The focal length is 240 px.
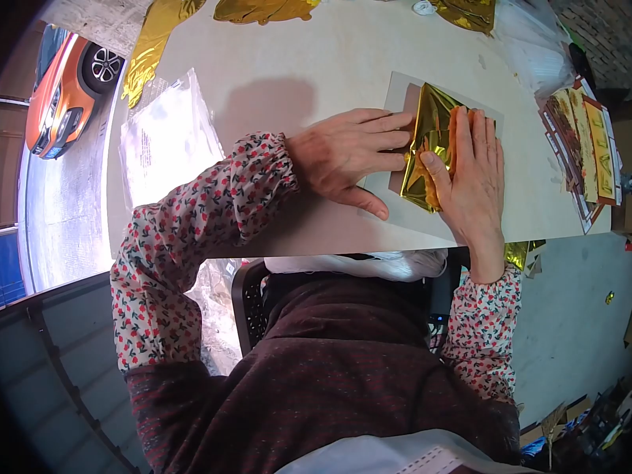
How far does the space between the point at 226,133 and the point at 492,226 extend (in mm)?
346

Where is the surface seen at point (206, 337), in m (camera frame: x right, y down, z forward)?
(-0.702, 0.625, 1.325)

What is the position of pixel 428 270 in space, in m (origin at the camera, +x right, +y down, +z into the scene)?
(0.211, 0.064, 0.422)

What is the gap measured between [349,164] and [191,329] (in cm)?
23.0

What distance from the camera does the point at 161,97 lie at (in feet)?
0.982

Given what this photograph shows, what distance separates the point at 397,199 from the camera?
0.268 metres

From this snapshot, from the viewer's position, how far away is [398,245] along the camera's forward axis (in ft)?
0.904

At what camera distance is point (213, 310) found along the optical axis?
1301mm

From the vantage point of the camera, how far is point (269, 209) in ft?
0.801

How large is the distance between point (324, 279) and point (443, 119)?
359 mm

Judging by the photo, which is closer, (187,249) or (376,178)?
(187,249)

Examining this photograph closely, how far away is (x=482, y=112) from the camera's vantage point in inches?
8.80

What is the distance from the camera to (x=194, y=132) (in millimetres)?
296

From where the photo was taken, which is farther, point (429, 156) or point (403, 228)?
point (403, 228)

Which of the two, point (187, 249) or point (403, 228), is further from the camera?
point (403, 228)

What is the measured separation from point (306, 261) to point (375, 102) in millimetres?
329

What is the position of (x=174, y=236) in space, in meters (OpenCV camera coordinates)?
(-0.136, -0.001, 0.205)

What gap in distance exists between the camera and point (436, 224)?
0.864 feet

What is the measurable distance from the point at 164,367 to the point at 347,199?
24.8 centimetres

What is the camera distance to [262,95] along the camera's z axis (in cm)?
27.5

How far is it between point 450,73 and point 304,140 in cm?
22.5
